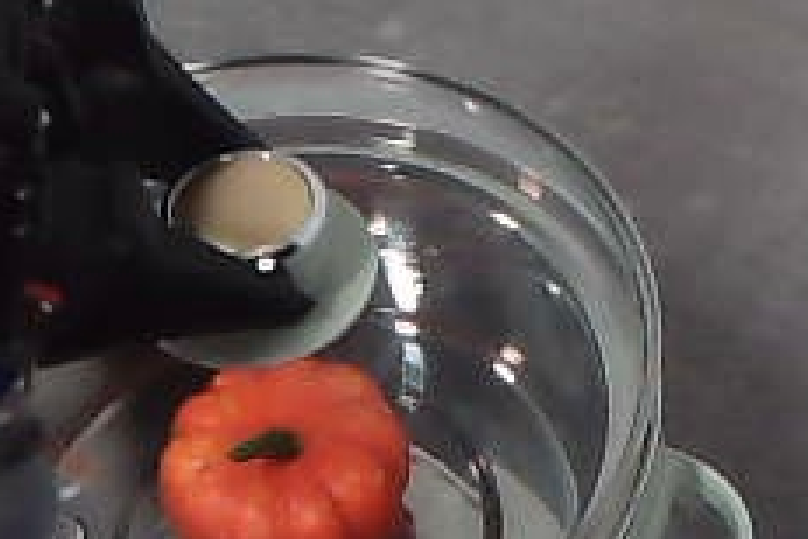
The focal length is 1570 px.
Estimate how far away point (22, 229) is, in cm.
38.1
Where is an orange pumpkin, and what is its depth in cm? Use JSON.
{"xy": [285, 467], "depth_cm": 49.5}
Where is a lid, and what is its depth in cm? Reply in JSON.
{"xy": [501, 334], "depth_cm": 55.8}
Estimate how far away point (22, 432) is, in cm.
12.1
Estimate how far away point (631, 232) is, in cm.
52.3
